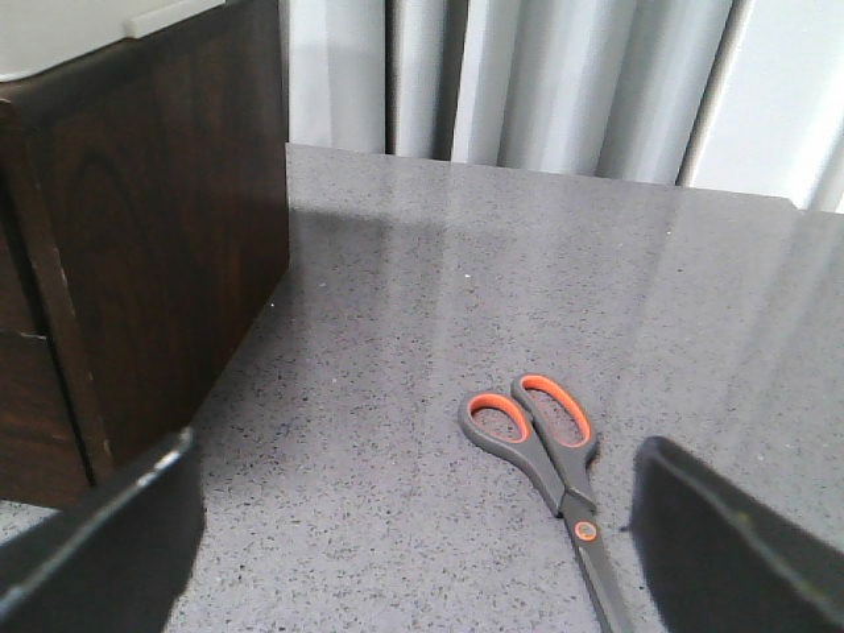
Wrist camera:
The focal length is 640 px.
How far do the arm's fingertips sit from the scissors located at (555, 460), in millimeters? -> 257 mm
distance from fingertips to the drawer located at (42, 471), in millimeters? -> 257 mm
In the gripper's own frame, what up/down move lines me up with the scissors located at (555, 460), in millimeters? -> down by 137 mm
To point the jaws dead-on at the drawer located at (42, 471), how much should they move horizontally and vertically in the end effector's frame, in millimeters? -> left by 174 mm; down by 106 mm
